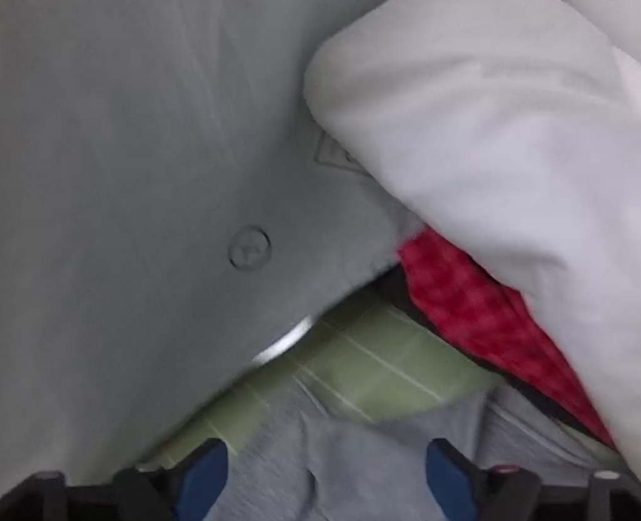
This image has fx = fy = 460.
The actual distance between the spot at (523, 132) and the folded white garment near (601, 211) is close to 52 millimeters.
The folded white garment near (601, 211) lies at roughly 184 millimeters from the camera.
Checking the spot at (354, 43) against the spot at (578, 153), the one with less depth is the spot at (578, 153).
The spot at (587, 127) appears at a camera distance of 207 millimeters.
